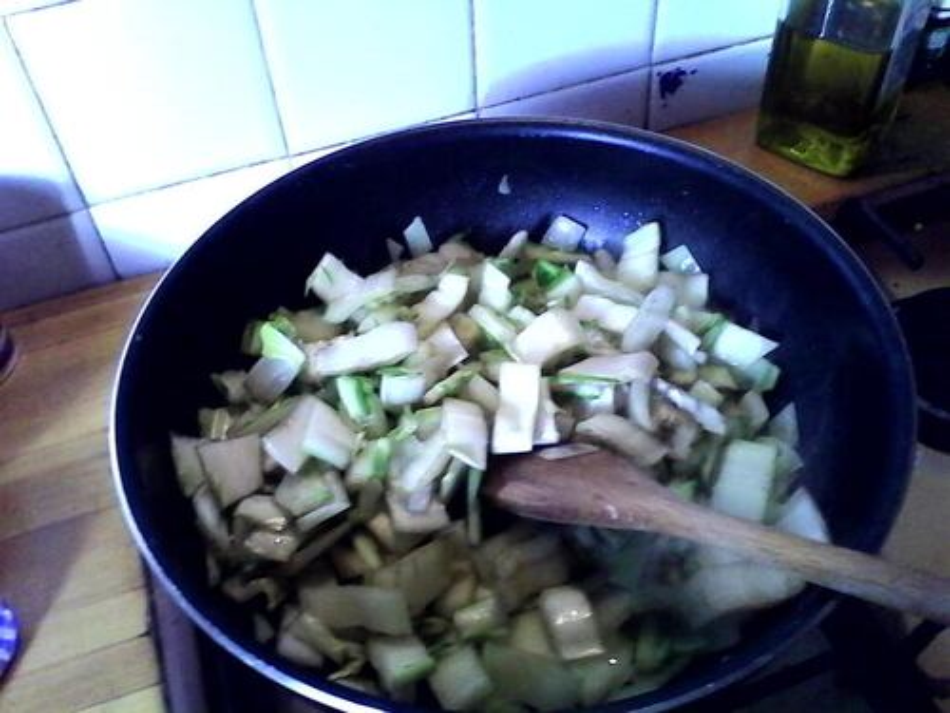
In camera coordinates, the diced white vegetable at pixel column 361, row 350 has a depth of 54.9 cm.
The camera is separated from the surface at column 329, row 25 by 57.4 cm.
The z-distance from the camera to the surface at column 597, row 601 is 52.1 cm.
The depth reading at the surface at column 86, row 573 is 52.0 cm.
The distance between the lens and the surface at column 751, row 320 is 58.1 cm.
